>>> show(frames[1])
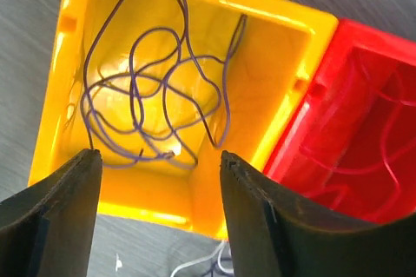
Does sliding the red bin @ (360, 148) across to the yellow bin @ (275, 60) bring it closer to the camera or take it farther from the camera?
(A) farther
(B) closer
(B)

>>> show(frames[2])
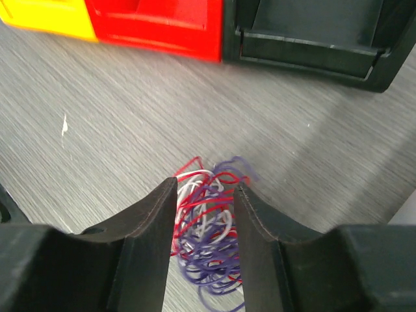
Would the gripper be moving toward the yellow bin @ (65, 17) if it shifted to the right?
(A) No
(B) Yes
(A)

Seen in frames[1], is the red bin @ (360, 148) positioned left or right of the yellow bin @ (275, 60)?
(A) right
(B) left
(A)

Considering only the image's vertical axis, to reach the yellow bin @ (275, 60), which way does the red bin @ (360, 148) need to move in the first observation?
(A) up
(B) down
(A)

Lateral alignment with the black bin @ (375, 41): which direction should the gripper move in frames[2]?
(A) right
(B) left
(A)

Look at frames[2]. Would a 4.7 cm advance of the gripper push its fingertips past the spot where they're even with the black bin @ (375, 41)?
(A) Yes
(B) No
(B)

